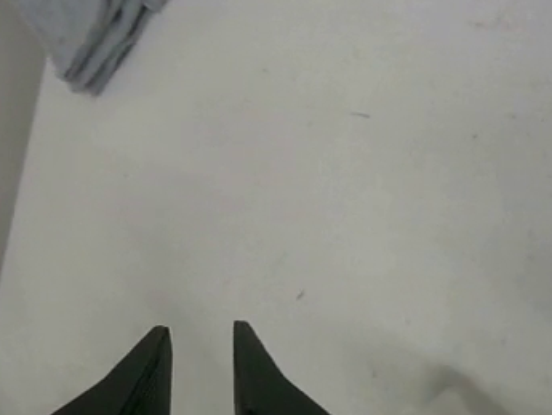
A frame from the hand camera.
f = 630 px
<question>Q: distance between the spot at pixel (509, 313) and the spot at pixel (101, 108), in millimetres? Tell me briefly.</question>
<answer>352 mm or so.</answer>
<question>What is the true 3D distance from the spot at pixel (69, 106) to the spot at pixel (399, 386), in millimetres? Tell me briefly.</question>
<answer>About 387 mm.</answer>
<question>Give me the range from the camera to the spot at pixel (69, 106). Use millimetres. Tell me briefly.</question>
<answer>Depth: 525 mm.</answer>
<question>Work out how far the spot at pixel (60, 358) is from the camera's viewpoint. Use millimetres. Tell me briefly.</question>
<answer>I'd say 474 mm.</answer>
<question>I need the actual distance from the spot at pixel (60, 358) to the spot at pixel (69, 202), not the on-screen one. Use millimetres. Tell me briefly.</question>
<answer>roughly 124 mm</answer>
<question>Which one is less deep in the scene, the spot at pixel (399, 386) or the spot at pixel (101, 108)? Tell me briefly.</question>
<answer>That's the spot at pixel (399, 386).</answer>
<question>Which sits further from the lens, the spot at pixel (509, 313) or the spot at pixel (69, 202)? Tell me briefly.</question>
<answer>The spot at pixel (69, 202) is further.</answer>
